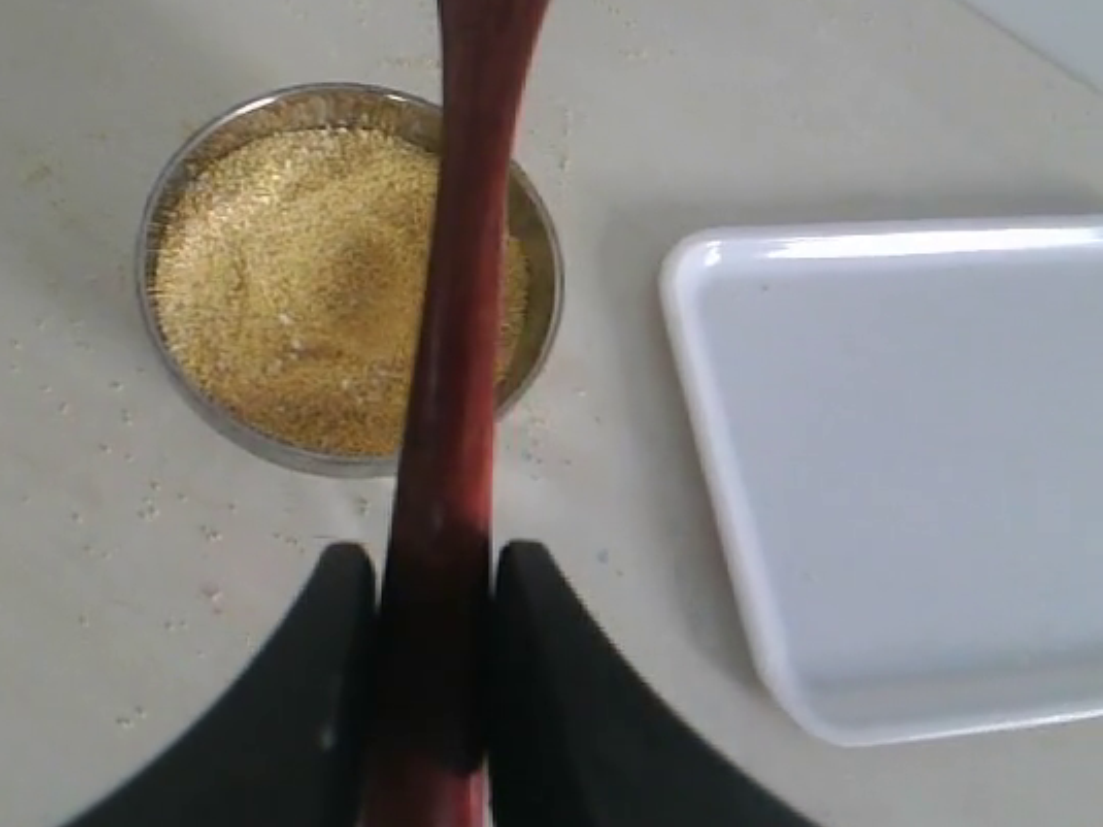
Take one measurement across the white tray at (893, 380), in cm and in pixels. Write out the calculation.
True size ~ 20.7 cm
Edges: (881, 226), (901, 739)
Size in the image = sqrt((901 - 881)**2 + (739 - 226)**2) = 513 px
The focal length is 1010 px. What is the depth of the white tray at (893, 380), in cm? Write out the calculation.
Distance from the camera = focal length * true size / size in the image = 1010 * 20.7 / 513 = 40.8 cm
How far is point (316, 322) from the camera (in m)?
0.346
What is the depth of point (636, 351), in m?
0.406
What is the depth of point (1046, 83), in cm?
50.4
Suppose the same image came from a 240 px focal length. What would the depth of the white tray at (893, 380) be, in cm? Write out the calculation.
Distance from the camera = focal length * true size / size in the image = 240 * 20.7 / 513 = 9.7 cm
